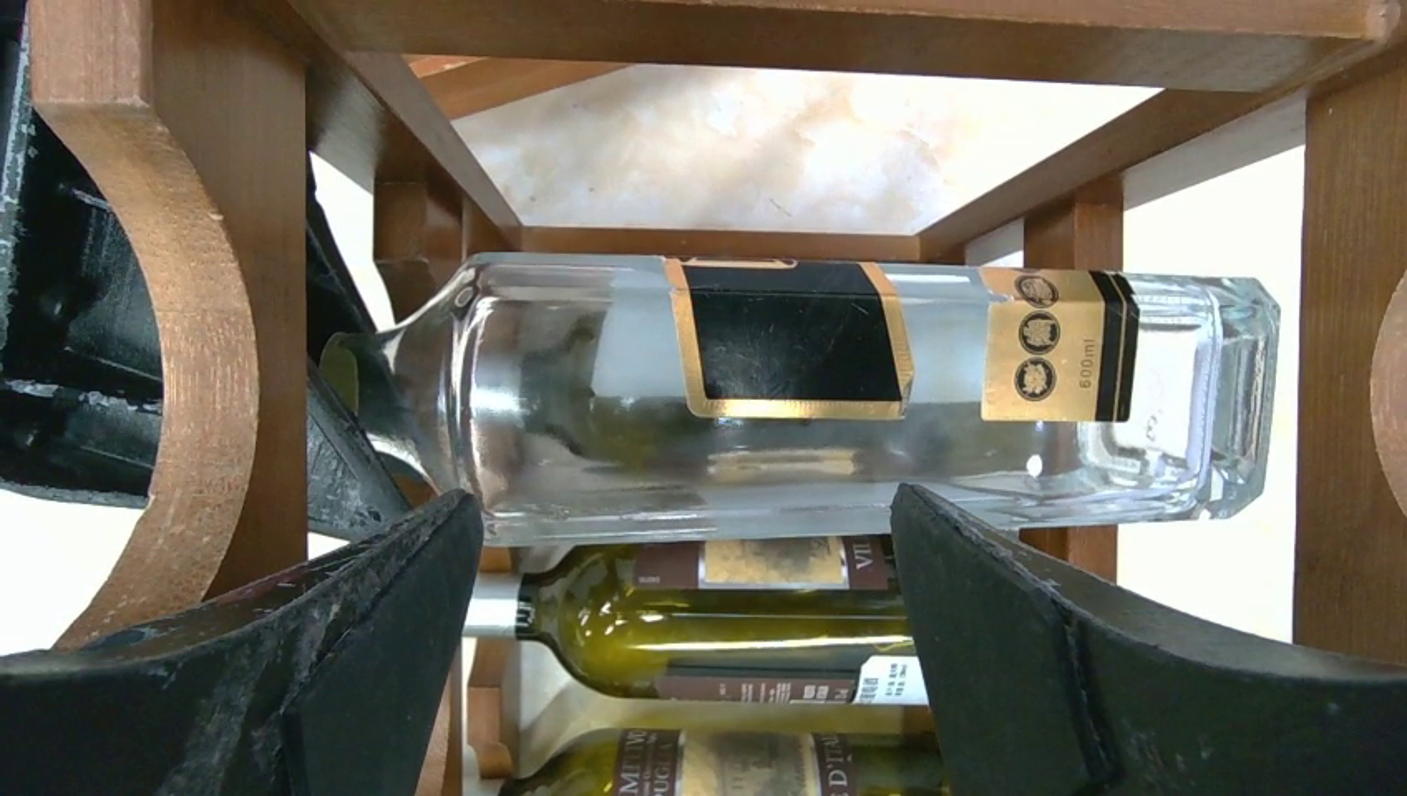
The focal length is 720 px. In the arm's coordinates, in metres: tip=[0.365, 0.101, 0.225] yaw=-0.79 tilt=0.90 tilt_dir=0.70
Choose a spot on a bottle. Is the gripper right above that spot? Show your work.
Bottle: at (657, 398)
Spot straight below the gripper: (681, 496)
Offset right in the picture ≈ -0.006 m
Offset up in the picture ≈ 0.021 m
Picture right, in the arm's axes = (cos(yaw), sin(yaw)) = (cos(-0.79), sin(-0.79)) = (0.704, -0.710)
Picture up, in the arm's axes = (-sin(yaw), cos(yaw)) = (0.710, 0.704)
Move = offset right × picture right + offset up × picture up = -0.006 × (0.704, -0.710) + 0.021 × (0.710, 0.704) = (0.011, 0.019) m
Goal = tip + move = (0.365, 0.101) + (0.011, 0.019) = (0.376, 0.120) m
Distance to move = √(0.011² + 0.019²) = 0.022 m
Lined up (within 0.02 m)? 0.022 ≥ 0.02, so no
